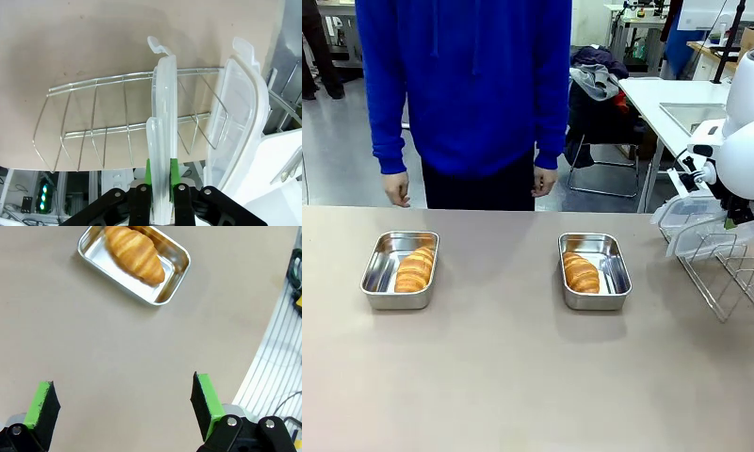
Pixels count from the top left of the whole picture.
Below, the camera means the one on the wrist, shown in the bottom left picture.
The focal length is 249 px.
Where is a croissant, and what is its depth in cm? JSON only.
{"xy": [134, 252], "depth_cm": 43.6}
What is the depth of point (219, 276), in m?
0.506
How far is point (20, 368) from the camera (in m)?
0.402
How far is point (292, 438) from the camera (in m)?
0.597
